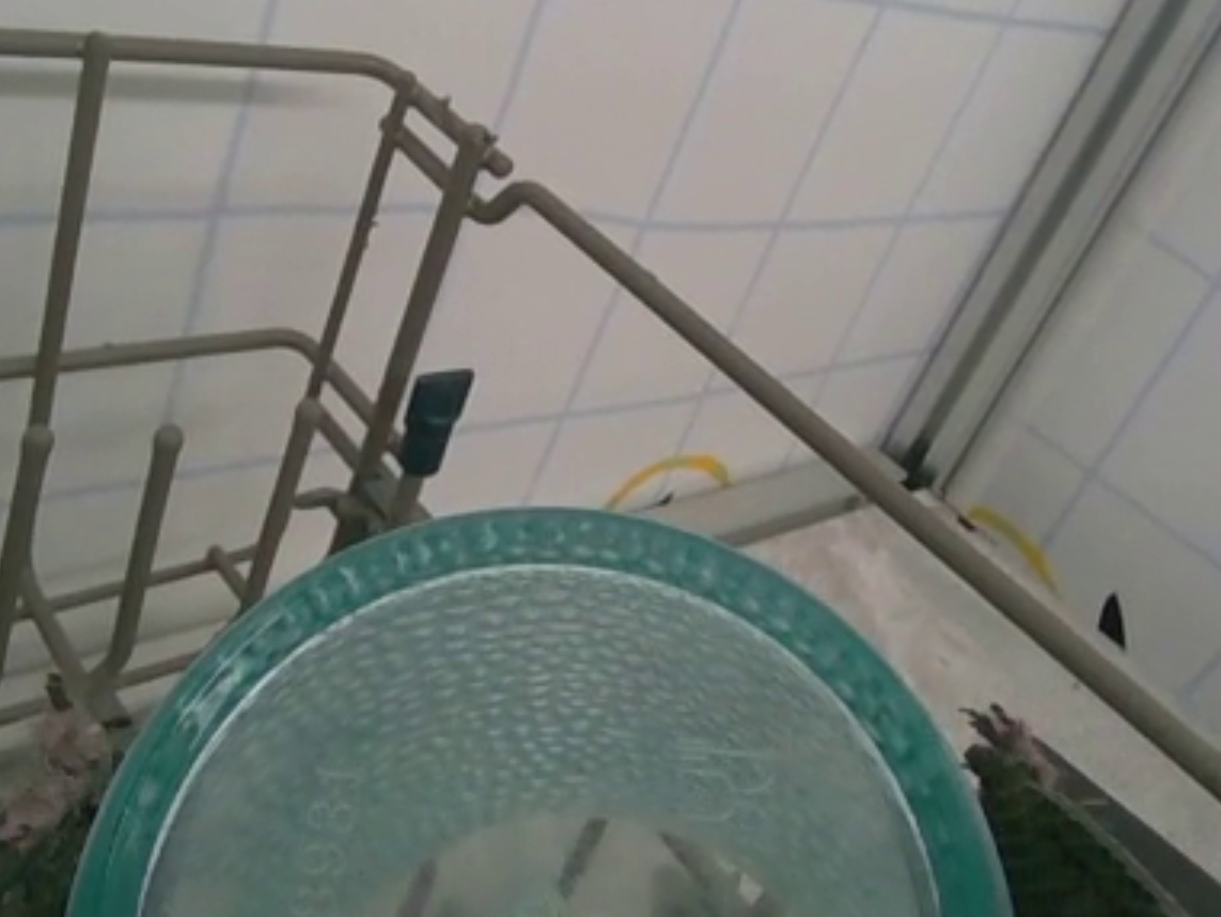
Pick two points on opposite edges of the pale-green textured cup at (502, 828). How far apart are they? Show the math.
Real span ≈ 5.4 cm
Edge pixels: (94, 828), (985, 828)
Apparent span = 985 - 94 = 891 px
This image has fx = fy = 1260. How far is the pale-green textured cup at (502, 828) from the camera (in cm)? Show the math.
Distance from the camera = focal length × real span / apparent span = 1260 × 5.4 / 891 = 7.6 cm
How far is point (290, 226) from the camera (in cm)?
30.4
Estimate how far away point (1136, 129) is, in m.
0.497
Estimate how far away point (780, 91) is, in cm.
39.1
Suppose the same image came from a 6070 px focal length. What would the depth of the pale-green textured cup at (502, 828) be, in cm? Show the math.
Distance from the camera = focal length × real span / apparent span = 6070 × 5.4 / 891 = 36.8 cm
